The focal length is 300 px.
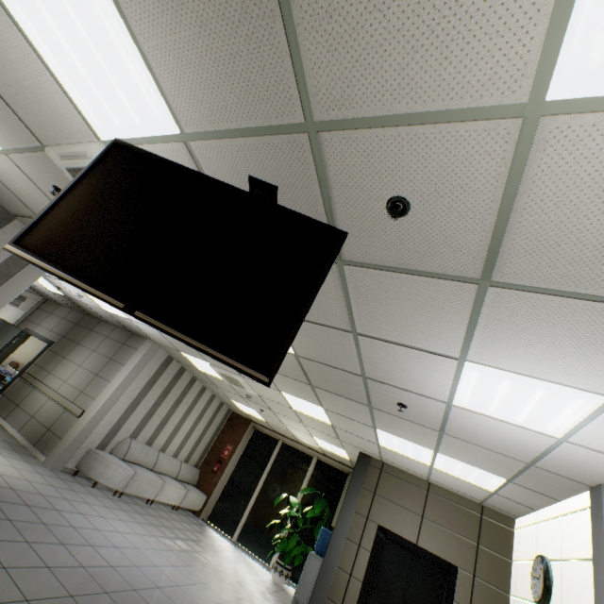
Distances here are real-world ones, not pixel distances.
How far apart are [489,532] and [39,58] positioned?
8985mm

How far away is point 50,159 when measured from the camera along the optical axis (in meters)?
3.14

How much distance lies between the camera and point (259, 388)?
6875 mm

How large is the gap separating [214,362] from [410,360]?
4983mm

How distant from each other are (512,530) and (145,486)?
8.17 m

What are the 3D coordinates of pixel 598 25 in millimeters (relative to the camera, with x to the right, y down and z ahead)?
(953, -886, 969)

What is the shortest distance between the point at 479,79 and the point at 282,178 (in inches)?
45.7

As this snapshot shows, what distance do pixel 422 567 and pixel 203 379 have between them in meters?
6.91

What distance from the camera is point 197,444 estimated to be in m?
10.4

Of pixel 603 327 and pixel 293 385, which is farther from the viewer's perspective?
pixel 293 385

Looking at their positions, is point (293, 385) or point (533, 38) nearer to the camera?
point (533, 38)

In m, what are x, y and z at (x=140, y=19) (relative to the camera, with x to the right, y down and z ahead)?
(-0.86, -1.50, 1.61)

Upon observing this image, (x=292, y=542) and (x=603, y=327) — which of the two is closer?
(x=603, y=327)

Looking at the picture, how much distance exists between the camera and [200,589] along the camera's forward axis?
487cm

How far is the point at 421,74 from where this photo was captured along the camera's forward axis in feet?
4.14

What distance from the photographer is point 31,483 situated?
517cm

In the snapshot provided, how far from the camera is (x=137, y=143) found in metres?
2.39

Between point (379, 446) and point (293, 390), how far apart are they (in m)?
2.22

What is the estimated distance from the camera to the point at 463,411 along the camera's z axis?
3.37 metres

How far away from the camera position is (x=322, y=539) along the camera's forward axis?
6.66m

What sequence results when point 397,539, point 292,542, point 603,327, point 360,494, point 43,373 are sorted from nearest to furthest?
point 603,327
point 397,539
point 360,494
point 292,542
point 43,373

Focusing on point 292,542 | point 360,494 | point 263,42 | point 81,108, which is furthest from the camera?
point 292,542

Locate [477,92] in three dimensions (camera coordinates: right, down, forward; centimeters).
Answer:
(71, -85, 123)
